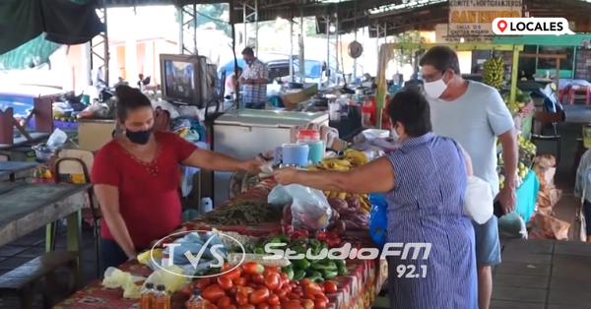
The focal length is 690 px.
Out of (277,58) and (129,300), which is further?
(277,58)

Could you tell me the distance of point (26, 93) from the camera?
15.3 meters

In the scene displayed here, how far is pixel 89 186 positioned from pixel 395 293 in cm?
241

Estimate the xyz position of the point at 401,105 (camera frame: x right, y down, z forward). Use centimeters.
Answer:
(45, -21, 291)

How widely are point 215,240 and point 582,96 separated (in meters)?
19.9

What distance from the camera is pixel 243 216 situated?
12.1 feet

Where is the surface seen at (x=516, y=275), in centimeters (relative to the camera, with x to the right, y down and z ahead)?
(174, 95, 541)

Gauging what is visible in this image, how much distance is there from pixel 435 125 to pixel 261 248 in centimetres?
154

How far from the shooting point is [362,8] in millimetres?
21859

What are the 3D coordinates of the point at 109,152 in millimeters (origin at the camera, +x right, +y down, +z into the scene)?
(-928, -12, 3432)

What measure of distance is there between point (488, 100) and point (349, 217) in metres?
1.06

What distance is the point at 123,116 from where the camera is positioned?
3.43 metres

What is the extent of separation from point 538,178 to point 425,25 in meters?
21.3

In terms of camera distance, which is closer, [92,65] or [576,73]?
[92,65]

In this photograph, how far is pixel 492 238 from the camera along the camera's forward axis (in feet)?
12.8

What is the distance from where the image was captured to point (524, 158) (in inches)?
320

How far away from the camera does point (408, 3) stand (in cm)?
2514

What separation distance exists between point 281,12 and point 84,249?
12.3 meters

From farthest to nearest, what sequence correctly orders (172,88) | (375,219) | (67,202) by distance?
1. (172,88)
2. (67,202)
3. (375,219)

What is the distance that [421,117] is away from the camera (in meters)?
2.90

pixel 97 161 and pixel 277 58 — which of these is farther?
pixel 277 58

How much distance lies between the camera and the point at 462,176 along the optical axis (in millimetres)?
3012

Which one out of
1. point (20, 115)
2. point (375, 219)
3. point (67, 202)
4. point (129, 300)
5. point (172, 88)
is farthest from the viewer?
point (20, 115)
